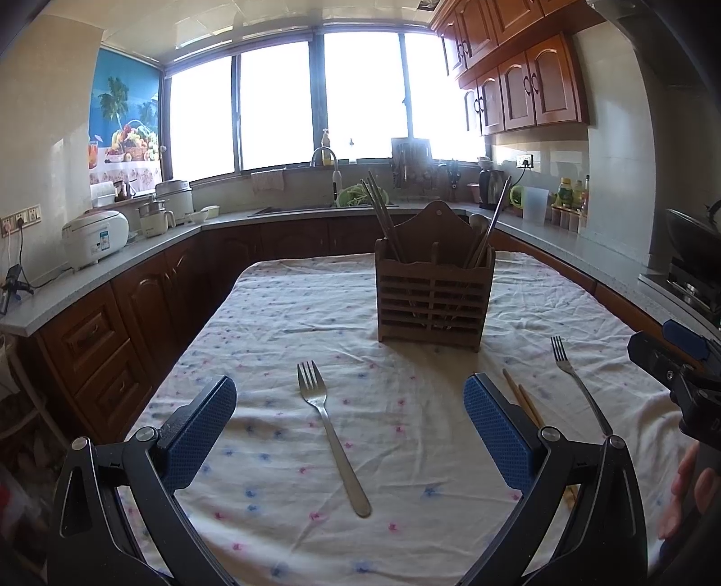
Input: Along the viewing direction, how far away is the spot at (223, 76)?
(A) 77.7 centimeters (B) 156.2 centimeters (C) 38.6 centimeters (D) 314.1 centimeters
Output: B
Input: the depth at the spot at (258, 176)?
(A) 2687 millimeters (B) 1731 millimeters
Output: B
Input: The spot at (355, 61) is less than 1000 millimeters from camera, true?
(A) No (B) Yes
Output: A
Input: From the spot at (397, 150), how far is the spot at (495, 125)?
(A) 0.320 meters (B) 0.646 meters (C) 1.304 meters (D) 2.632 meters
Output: B
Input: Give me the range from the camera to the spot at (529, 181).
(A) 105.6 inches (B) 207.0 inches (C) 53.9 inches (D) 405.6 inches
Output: C
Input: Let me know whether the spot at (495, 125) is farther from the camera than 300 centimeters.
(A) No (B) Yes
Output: A
